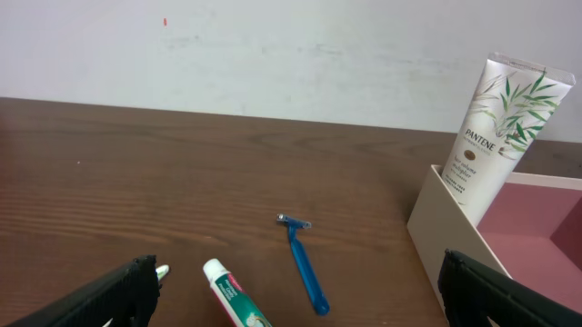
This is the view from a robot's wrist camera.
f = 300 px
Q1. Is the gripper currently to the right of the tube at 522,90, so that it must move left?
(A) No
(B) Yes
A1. A

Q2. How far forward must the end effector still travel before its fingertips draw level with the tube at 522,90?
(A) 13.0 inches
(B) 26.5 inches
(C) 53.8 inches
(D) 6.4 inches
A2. D

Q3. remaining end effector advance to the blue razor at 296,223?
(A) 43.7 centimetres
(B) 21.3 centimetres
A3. B

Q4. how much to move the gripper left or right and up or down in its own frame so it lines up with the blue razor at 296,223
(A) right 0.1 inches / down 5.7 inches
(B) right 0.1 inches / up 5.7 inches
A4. A

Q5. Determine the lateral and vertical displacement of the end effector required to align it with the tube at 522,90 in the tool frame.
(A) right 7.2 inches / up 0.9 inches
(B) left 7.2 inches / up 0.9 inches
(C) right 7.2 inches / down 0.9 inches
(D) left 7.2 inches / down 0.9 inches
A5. A

